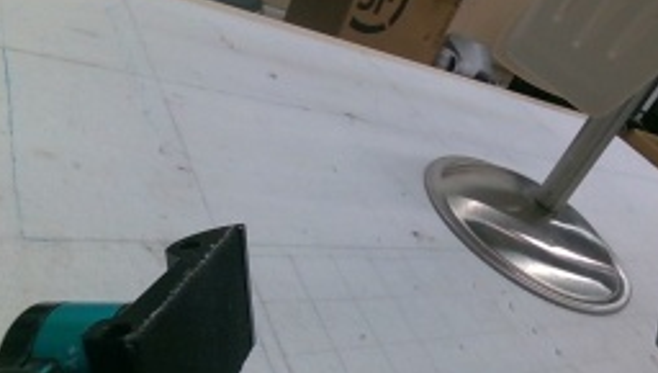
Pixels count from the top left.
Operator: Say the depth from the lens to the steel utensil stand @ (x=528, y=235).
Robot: 31.0 centimetres.
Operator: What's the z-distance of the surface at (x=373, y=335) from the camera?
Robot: 20.4 centimetres.
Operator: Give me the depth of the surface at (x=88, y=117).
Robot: 25.3 centimetres.
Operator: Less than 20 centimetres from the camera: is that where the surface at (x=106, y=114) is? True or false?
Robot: False.
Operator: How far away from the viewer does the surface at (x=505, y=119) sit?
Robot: 52.9 centimetres.
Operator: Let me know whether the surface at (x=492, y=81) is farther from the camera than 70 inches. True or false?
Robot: True.
